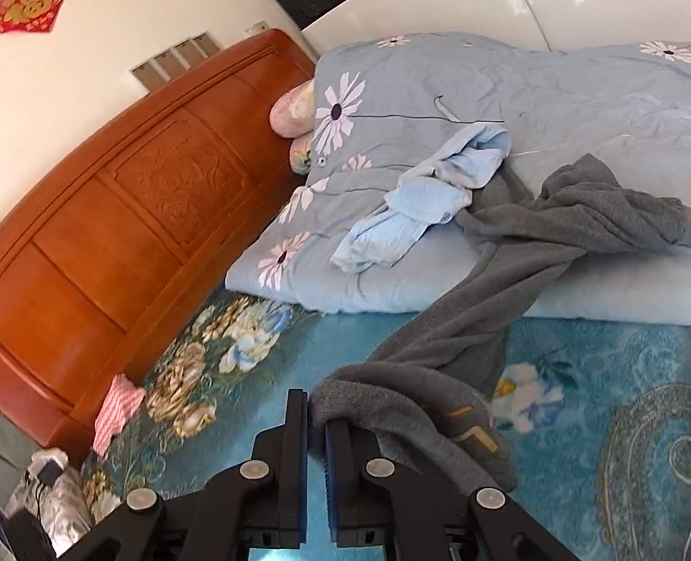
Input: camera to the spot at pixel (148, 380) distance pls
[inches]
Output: 34 inches
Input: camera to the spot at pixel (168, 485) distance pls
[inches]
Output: 20 inches
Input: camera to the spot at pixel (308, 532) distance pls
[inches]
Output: 13 inches
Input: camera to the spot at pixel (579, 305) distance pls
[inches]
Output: 14 inches
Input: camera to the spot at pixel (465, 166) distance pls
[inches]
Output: 23 inches
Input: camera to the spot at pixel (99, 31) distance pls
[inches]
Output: 35 inches
